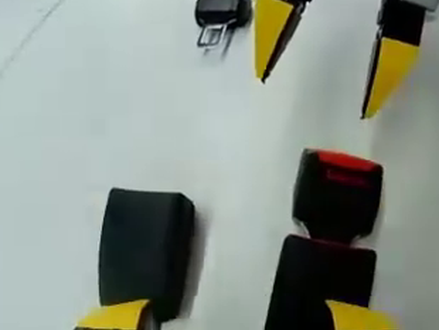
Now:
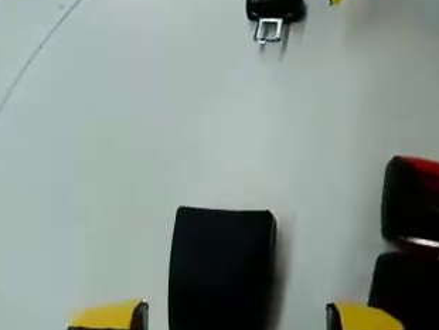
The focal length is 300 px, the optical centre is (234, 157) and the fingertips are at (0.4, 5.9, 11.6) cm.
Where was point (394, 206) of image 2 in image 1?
[302, 193]
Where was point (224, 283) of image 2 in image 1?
[141, 254]
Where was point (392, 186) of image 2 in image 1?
[302, 175]
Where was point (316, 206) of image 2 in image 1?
[233, 191]
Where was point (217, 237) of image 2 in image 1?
[139, 215]
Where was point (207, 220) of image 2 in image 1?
[132, 200]
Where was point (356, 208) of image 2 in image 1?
[271, 196]
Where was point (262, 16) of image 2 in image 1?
[209, 22]
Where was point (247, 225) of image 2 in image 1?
[163, 205]
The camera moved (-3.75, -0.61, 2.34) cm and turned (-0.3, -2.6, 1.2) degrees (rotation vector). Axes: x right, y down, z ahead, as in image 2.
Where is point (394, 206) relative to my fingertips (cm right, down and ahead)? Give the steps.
Same point in image 1: (302, 193)
Lens distortion: too large to triangulate
Depth ≈ 13.6 cm
Right of the camera ≈ 8.2 cm
Down from the camera ≈ 2.5 cm
Offset = (right, down, depth) - fingertips = (8.2, 2.5, 13.6) - (0.4, 5.9, 11.6) = (7.8, -3.4, 2.0) cm
Is that point where the fingertips would close? no
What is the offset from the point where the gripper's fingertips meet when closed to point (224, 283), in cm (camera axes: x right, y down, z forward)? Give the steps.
Same point in image 1: (141, 254)
Lens distortion: too large to triangulate
Depth ≈ 13.2 cm
Right of the camera ≈ -0.5 cm
Down from the camera ≈ 5.9 cm
Offset = (right, down, depth) - fingertips = (-0.5, 5.9, 13.2) - (0.4, 5.9, 11.6) = (-0.9, 0.0, 1.6) cm
Is that point where the fingertips would close? no
